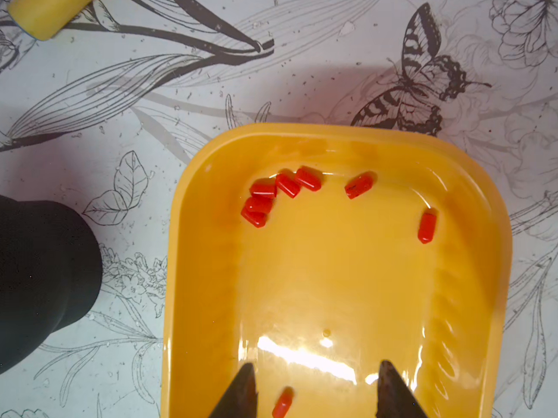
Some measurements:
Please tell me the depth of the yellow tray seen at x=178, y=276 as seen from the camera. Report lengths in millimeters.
about 163 mm
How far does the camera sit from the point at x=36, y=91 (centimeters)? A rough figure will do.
about 26 cm
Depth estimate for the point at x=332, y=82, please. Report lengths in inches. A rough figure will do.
about 8 in
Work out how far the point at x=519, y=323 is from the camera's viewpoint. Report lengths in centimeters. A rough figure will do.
about 17 cm
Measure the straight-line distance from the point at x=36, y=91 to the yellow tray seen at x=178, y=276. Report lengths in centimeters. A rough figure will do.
about 21 cm
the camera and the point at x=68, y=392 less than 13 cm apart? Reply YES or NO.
NO
